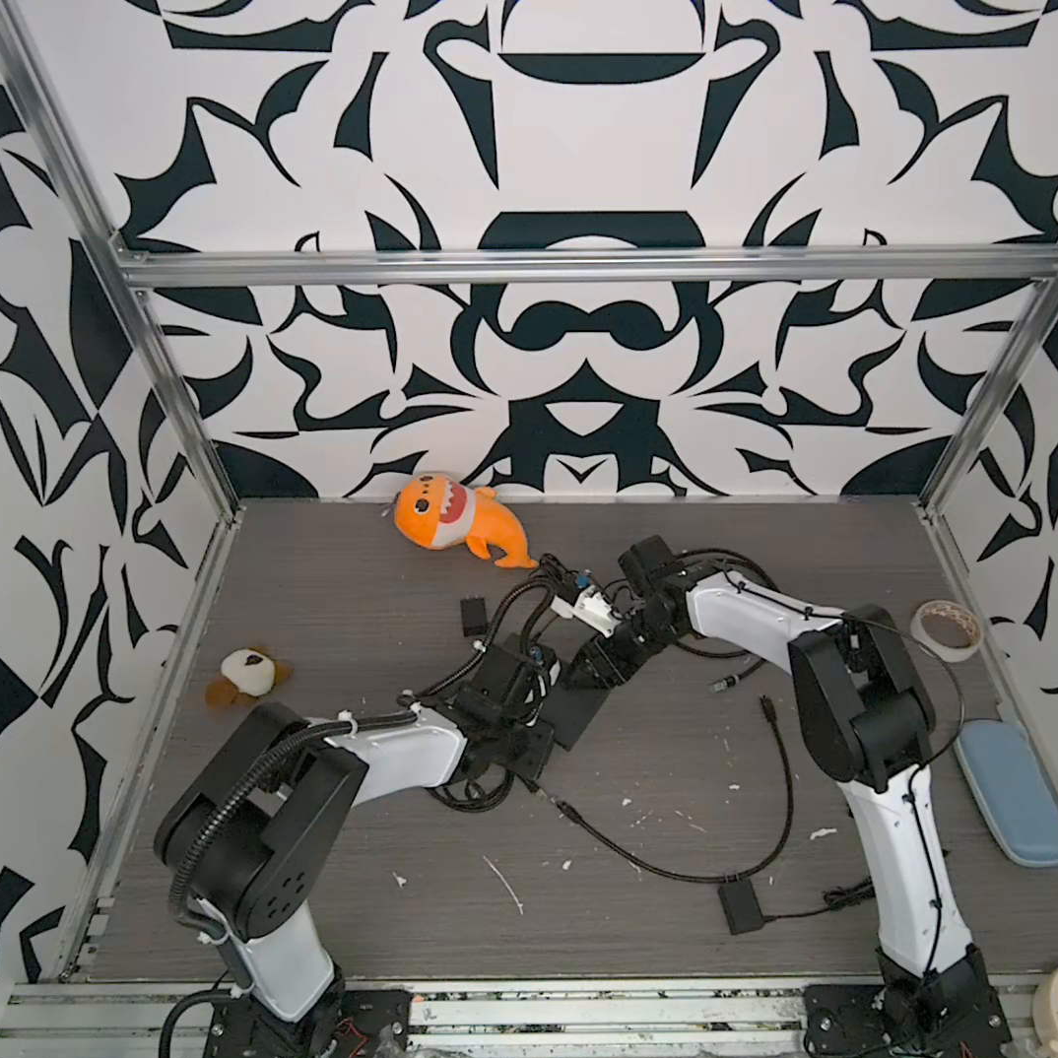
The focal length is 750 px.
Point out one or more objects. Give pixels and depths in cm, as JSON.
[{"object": "small brown plush toy", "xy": [248, 673], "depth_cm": 99.7}, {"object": "orange plush fish toy", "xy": [436, 511], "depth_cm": 110.6}, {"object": "white double-sided tape roll", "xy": [950, 631], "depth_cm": 107.8}, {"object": "black braided ethernet cable", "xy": [577, 821], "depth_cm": 89.7}, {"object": "blue glasses case", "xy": [1015, 795], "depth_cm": 89.9}]
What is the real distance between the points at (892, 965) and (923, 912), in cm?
7.1
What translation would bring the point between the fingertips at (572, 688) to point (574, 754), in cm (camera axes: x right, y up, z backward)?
0.1, -7.9, 4.3
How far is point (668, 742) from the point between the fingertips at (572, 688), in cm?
14.4
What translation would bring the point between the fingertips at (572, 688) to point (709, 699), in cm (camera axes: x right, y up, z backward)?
18.5, -1.6, -0.2
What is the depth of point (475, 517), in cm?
112.7
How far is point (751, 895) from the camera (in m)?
0.83
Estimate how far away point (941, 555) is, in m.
1.22
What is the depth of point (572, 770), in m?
0.94
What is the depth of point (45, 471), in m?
0.84
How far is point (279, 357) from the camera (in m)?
1.08
